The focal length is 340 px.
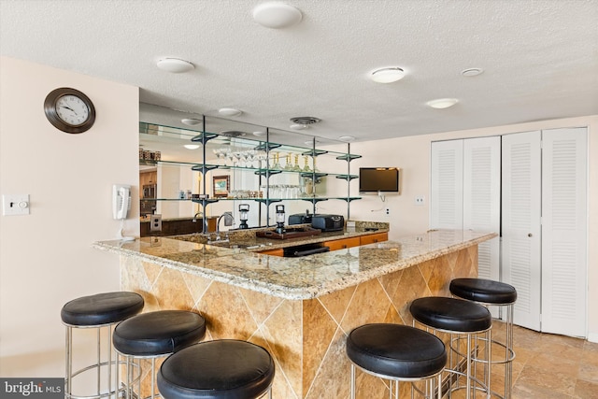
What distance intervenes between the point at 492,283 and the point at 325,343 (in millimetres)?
1479

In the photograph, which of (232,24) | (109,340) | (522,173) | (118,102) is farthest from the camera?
(522,173)

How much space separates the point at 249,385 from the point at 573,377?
9.54ft

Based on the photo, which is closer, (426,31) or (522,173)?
(426,31)

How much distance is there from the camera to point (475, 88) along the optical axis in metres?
2.52

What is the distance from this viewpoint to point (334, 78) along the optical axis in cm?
235

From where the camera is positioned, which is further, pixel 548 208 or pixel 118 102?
pixel 548 208

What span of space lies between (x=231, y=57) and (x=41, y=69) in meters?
1.17

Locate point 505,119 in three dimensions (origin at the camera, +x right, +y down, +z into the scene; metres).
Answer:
(2.12, -0.83, 3.54)

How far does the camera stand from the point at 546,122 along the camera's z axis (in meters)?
3.59

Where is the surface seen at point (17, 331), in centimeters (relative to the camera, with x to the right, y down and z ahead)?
(-164, 77, 200)

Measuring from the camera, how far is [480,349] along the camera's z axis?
3.03 metres

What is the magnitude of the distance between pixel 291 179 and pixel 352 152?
56.9 inches

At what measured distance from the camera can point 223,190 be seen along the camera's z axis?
3.75 meters

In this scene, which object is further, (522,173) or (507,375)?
(522,173)

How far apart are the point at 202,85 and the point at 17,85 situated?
1068 mm

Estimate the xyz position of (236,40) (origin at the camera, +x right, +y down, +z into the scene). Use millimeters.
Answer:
(-318, -813, 1759)

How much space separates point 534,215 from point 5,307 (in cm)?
450

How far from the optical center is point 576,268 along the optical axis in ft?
11.3

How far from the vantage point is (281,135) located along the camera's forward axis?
14.9 ft

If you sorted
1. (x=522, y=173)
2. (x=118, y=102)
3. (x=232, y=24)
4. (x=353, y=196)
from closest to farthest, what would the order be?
(x=232, y=24), (x=118, y=102), (x=522, y=173), (x=353, y=196)

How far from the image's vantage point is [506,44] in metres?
1.78

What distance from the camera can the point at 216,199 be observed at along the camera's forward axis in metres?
3.22
